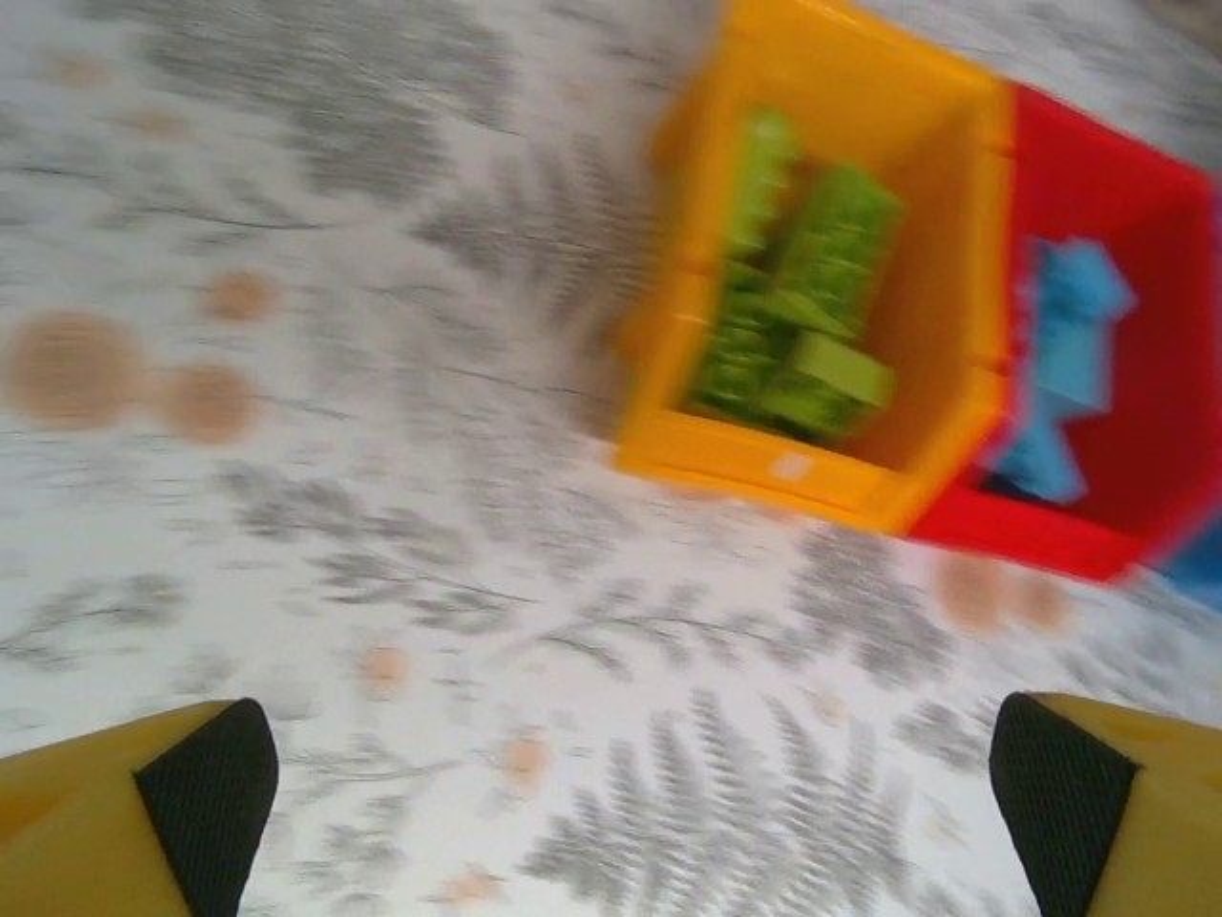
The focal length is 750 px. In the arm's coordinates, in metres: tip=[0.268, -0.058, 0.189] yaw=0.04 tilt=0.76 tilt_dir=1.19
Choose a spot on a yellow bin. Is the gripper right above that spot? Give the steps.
Yellow bin: at (802, 478)
Going straight down, the gripper lands at: (442, 668)
Offset right in the picture: about 0.121 m
Offset up in the picture: about 0.065 m
Picture right, in the arm's axes = (cos(yaw), sin(yaw)) = (cos(0.04), sin(0.04)) = (0.999, 0.040)
Picture up, in the arm's axes = (-sin(yaw), cos(yaw)) = (-0.040, 0.999)
Move = offset right * picture right + offset up * picture up = 0.121 * (0.999, 0.040) + 0.065 * (-0.040, 0.999) = (0.118, 0.070) m
Goal = tip + move = (0.268, -0.058) + (0.118, 0.070) = (0.386, 0.012) m
Distance to move = sqrt(0.118^2 + 0.070^2) = 0.137 m
Lined up (within 0.02 m)? 0.137 >= 0.02, so no
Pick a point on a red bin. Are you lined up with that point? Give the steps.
Red bin: at (1127, 213)
Going straight down, the gripper lands at: (442, 668)
Offset right in the picture: about 0.292 m
Offset up in the picture: about 0.195 m
Picture right, in the arm's axes = (cos(yaw), sin(yaw)) = (cos(0.04), sin(0.04)) = (0.999, 0.040)
Picture up, in the arm's axes = (-sin(yaw), cos(yaw)) = (-0.040, 0.999)
Move = offset right * picture right + offset up * picture up = 0.292 * (0.999, 0.040) + 0.195 * (-0.040, 0.999) = (0.284, 0.206) m
Goal = tip + move = (0.268, -0.058) + (0.284, 0.206) = (0.552, 0.148) m
Distance to move = sqrt(0.284^2 + 0.206^2) = 0.351 m
Lined up (within 0.02 m)? 0.351 >= 0.02, so no
